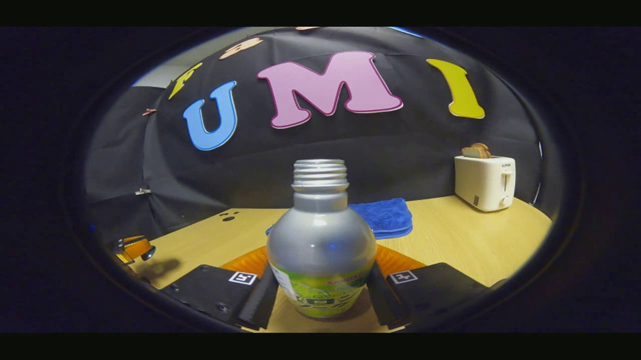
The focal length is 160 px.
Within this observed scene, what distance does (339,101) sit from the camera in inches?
14.27

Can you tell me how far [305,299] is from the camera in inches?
3.22

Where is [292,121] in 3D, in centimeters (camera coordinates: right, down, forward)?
(-8.2, -19.9, 40.7)

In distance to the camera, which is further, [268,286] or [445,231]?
[445,231]

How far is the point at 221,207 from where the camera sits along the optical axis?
551 millimetres

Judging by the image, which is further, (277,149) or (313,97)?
(277,149)

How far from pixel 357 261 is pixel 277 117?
0.449 metres

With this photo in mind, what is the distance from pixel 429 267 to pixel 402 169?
384mm

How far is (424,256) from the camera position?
0.633 feet

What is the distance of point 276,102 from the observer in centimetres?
39.0

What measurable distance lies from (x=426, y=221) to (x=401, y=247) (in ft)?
0.387

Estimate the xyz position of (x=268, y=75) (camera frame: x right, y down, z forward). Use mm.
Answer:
(-160, -371, 355)

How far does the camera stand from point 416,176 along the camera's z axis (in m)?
0.401

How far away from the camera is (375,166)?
0.418m

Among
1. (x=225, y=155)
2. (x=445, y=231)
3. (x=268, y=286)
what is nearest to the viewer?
(x=268, y=286)

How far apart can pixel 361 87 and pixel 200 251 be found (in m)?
0.659

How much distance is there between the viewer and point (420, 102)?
0.312 meters

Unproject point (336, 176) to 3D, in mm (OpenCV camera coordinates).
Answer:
(8, -5, 88)

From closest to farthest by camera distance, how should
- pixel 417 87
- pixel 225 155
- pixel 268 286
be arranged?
1. pixel 268 286
2. pixel 417 87
3. pixel 225 155

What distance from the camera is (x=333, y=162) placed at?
0.295 feet

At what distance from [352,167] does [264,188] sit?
0.302 metres

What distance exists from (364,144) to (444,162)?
25.2cm

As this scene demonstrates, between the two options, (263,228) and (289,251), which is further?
(263,228)
